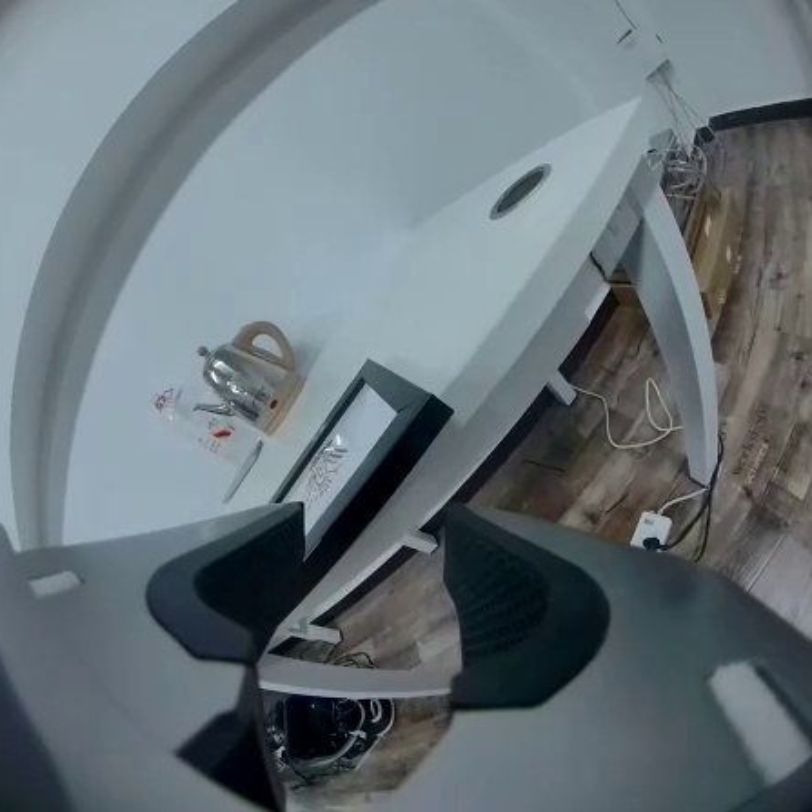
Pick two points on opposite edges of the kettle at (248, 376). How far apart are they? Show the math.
True span ≈ 20.3 cm
Opposite edges: (246, 421), (252, 324)
Span in pixels = sqrt((252 - 246)^2 + (421 - 324)^2) = 97 px
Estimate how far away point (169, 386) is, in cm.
62.5
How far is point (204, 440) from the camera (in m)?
0.61
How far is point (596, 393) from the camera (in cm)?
77.1
